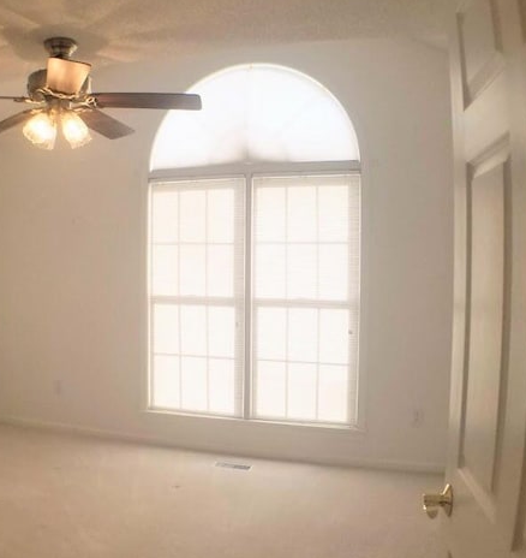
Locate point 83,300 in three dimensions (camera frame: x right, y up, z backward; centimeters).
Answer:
(-166, -19, -492)

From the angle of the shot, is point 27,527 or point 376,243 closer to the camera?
point 27,527

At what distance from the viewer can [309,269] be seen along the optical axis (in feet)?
14.9

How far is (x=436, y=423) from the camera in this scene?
13.8 ft

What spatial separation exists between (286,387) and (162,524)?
5.49 feet

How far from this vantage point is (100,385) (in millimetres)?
4883

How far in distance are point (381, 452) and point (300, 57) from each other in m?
3.17

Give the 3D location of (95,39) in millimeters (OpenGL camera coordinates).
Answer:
(-742, 1057, -2392)

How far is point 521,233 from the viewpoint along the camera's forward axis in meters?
0.88

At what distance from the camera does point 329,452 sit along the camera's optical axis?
4.40 meters

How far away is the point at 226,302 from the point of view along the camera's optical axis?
4697 mm

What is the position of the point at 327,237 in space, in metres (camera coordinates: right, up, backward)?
(0.51, 0.33, -4.48)

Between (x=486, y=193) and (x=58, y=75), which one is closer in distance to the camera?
(x=486, y=193)

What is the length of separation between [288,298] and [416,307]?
1.00 meters

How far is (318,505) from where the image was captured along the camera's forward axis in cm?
362

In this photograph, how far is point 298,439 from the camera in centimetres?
446

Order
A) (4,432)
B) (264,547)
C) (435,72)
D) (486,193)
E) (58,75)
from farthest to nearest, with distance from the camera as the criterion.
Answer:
(4,432) > (435,72) > (264,547) > (58,75) > (486,193)

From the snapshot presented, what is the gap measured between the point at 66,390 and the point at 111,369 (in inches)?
21.0

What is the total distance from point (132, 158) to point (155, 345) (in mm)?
1683

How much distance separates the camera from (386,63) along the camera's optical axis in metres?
4.27

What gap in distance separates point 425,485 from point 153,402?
2.35 m

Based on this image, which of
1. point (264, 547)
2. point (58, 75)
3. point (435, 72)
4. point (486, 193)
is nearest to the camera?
point (486, 193)

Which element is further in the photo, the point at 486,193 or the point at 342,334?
the point at 342,334
